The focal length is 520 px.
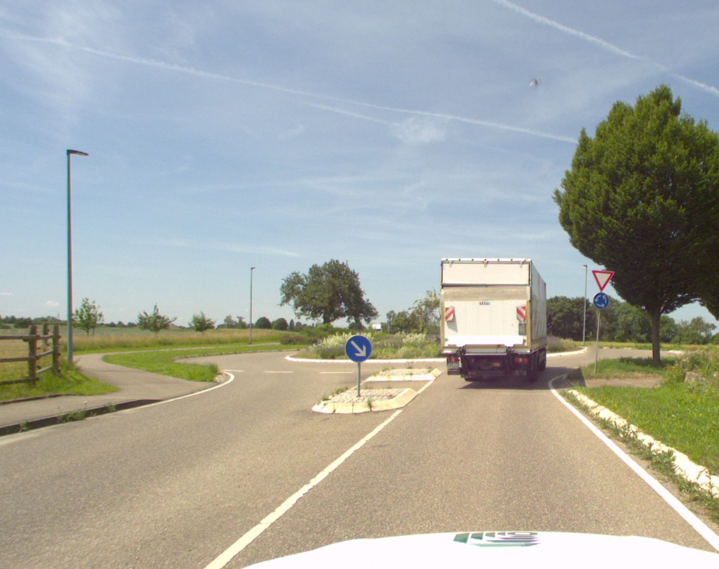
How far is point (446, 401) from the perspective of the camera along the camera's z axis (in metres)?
11.5

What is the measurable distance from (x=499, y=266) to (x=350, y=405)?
5.77m

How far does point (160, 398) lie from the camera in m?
14.5

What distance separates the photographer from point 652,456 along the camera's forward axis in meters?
5.35

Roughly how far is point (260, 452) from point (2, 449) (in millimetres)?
3908

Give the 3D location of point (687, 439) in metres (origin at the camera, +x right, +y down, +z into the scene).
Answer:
(3.98, 1.85, 5.46)

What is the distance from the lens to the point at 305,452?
702 centimetres

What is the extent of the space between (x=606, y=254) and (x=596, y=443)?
12.8 meters

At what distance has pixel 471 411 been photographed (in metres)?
9.85

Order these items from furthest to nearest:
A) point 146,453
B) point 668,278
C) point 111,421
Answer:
point 668,278 > point 111,421 > point 146,453

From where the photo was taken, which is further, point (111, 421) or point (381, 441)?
point (111, 421)

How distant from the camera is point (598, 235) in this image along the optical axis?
17392 millimetres

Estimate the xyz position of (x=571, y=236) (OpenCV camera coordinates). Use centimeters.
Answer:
(852, -199, 1975)

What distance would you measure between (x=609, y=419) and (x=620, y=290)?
40.4ft

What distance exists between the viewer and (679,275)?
16.2 meters

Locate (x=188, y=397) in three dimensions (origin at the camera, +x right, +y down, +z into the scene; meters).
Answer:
(-4.27, 2.99, 14.91)

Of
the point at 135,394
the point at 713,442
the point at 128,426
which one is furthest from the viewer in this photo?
the point at 135,394

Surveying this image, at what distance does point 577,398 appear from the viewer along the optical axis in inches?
414

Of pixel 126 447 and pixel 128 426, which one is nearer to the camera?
pixel 126 447

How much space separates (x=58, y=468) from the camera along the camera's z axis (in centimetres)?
713

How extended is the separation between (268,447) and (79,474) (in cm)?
208

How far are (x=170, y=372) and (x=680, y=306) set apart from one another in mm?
19999

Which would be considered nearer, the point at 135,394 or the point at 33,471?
the point at 33,471
